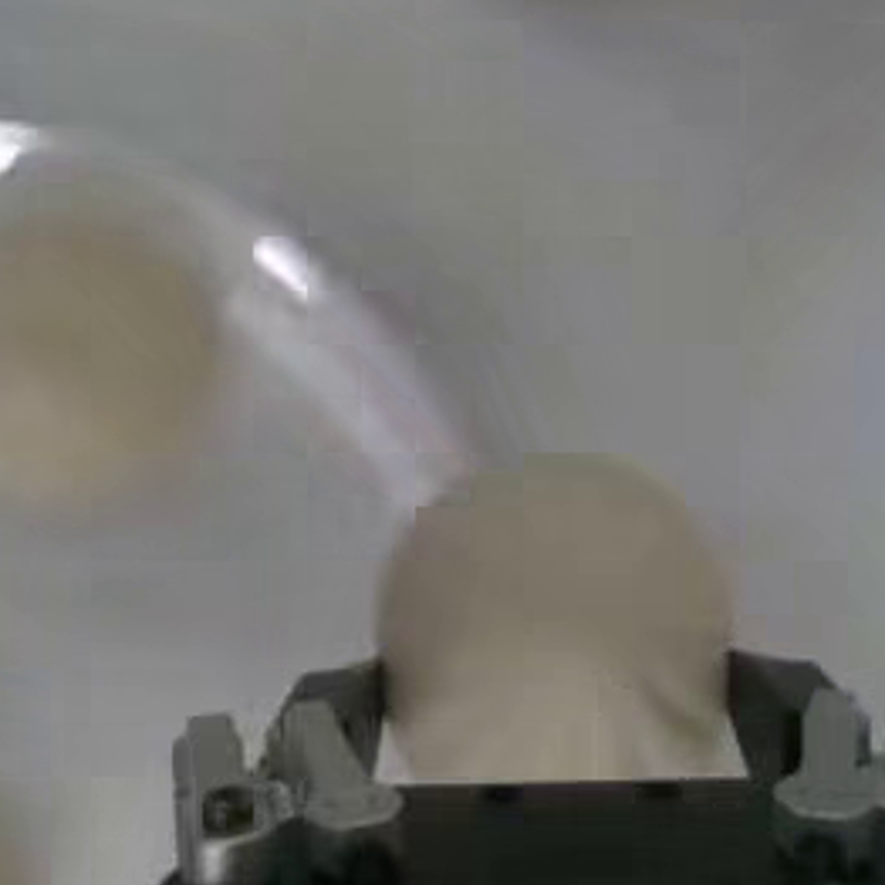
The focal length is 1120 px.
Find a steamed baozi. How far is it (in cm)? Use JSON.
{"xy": [555, 613], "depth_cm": 23.1}
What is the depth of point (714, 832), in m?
0.152
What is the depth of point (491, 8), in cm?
37.9
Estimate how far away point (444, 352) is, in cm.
37.1
